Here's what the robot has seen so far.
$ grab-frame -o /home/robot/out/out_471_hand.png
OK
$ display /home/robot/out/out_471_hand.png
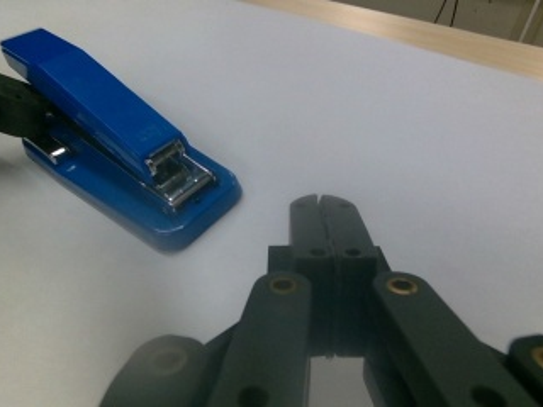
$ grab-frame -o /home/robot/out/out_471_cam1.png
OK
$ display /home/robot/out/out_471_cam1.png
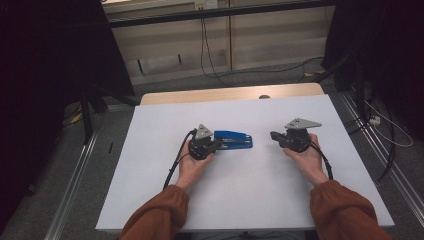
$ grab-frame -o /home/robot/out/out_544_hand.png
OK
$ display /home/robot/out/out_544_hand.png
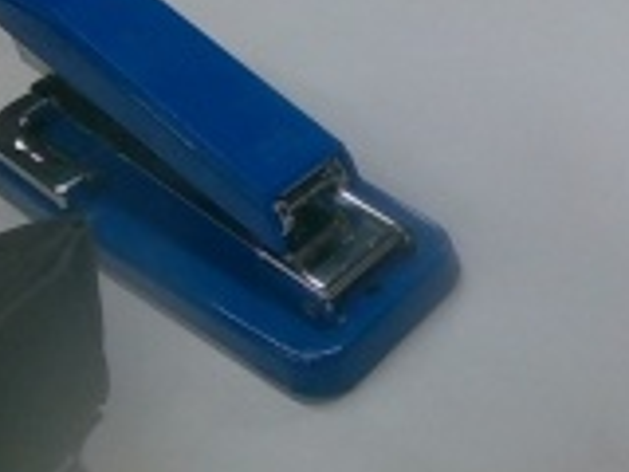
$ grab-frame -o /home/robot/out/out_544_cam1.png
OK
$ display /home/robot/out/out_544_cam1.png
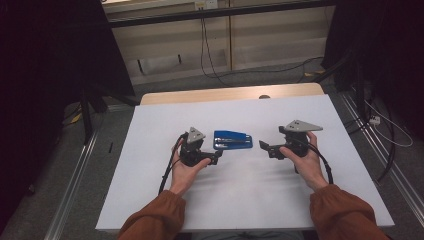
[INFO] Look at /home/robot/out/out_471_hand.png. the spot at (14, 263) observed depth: 16.4 cm
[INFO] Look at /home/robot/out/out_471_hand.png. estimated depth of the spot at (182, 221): 15.9 cm
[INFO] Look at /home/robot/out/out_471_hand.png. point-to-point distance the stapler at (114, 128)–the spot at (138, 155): 1.7 cm
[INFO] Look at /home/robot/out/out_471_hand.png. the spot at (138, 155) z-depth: 15.3 cm
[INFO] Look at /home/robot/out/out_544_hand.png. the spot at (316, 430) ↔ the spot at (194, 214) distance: 5.7 cm
